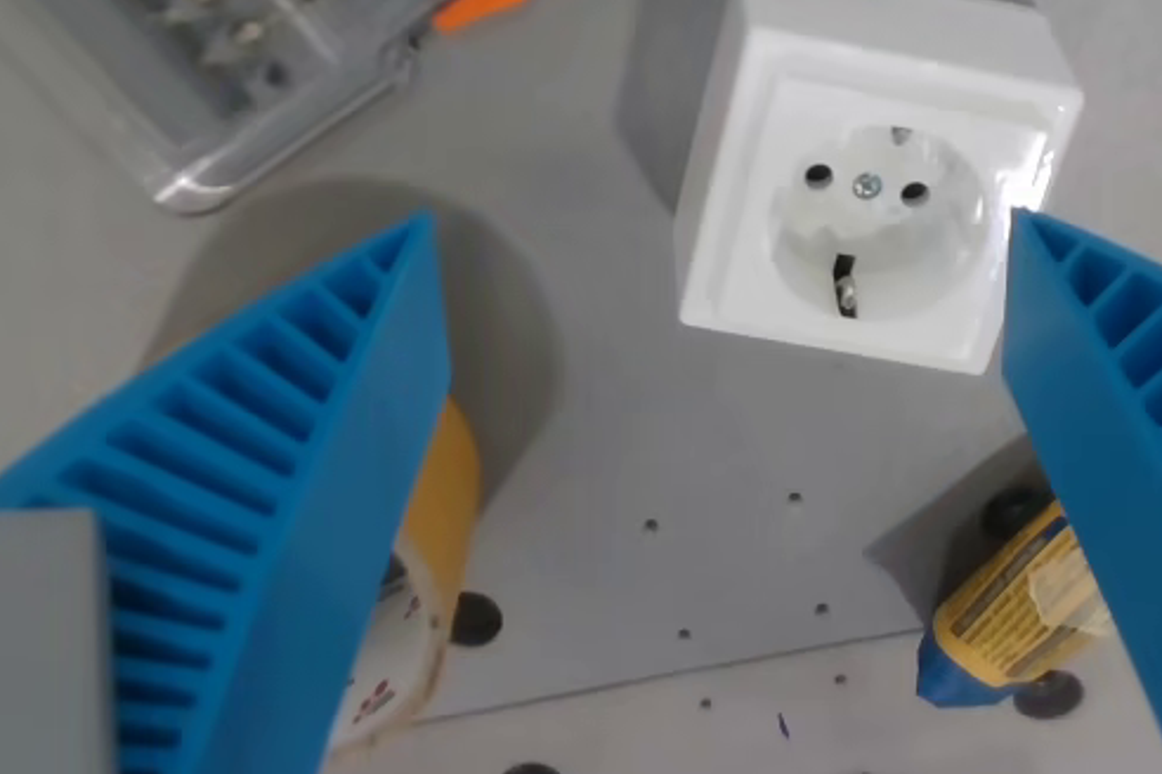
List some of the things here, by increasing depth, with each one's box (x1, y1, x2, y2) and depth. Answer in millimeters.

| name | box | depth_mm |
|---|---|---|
| yellow tape roll | [331, 401, 482, 755] | 318 |
| yellow blue bottle | [916, 493, 1108, 708] | 327 |

